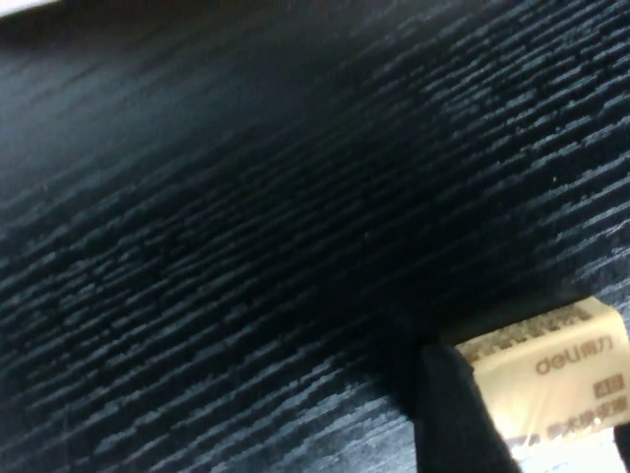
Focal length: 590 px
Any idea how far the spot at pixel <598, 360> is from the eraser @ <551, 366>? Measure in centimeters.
0.8 cm.
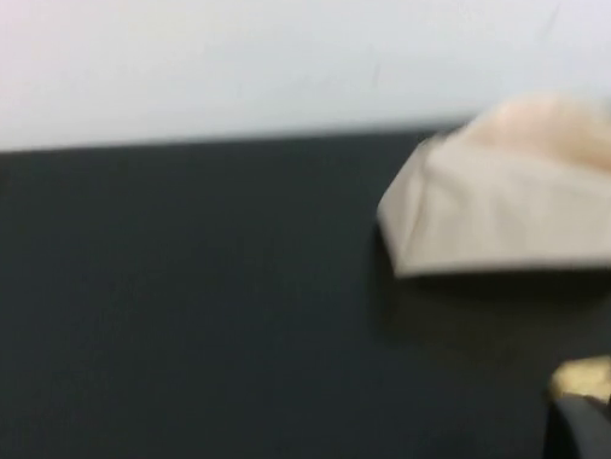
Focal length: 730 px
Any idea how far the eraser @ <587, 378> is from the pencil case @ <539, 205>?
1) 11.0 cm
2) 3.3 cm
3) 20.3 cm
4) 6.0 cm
1
